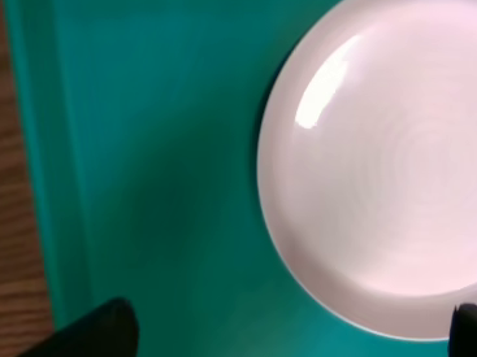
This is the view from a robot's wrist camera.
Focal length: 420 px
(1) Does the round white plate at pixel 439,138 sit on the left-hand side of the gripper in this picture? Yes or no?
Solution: No
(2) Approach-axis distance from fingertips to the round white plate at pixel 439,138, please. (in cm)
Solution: 13.8 cm
